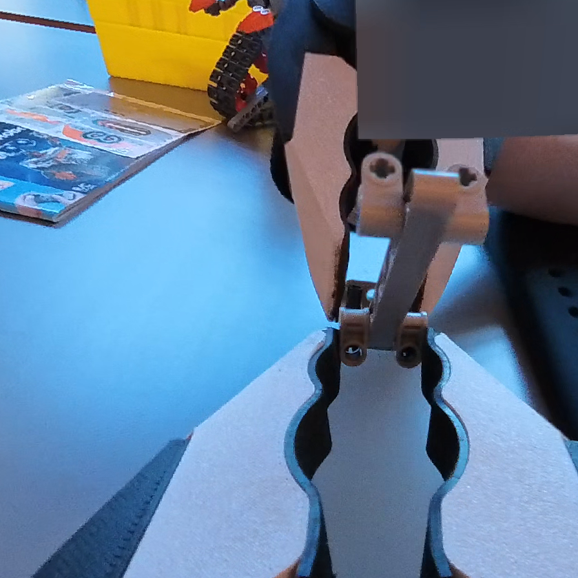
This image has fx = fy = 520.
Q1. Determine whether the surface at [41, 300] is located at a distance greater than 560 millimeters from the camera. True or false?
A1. False.

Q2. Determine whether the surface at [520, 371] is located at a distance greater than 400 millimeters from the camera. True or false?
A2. False.

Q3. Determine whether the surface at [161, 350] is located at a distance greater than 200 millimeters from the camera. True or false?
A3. True.

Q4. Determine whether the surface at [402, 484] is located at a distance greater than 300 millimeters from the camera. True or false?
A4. False.

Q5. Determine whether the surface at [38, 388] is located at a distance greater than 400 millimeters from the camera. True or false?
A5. False.

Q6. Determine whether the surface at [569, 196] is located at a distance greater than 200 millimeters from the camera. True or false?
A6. True.

